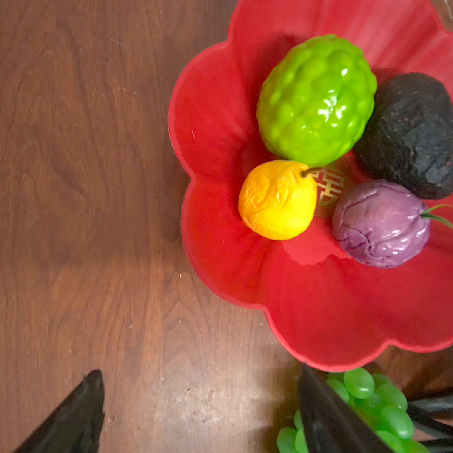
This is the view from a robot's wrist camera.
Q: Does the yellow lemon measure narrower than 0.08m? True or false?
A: True.
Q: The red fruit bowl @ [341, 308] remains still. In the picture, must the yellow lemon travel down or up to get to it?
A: Down.
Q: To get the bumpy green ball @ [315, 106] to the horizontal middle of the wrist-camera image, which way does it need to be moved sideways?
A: Left.
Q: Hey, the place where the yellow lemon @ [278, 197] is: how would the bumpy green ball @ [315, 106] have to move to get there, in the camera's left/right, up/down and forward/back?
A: 0.023m to the left, then 0.052m down, then 0.002m forward.
